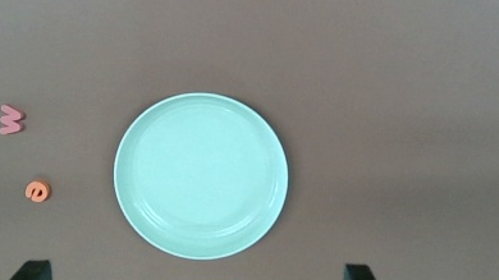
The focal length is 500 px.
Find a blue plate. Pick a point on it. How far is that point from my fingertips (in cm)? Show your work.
Where the fingertips would meet: pixel (202, 275), depth ≈ 16.4 cm
Blue plate: pixel (201, 169), depth ≈ 58.2 cm
Ahead = object depth − fingertip depth = 58.2 − 16.4 = 41.8 cm
Right of the fingertips ≈ -2.8 cm
Down from the fingertips ≈ 2.7 cm
Total distance = √(ahead² + right² + down²) = √(41.8² + (-2.8)² + 2.7²) = 42.0 cm
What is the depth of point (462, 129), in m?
0.57
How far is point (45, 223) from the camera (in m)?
0.60
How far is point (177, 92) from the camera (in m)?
0.57
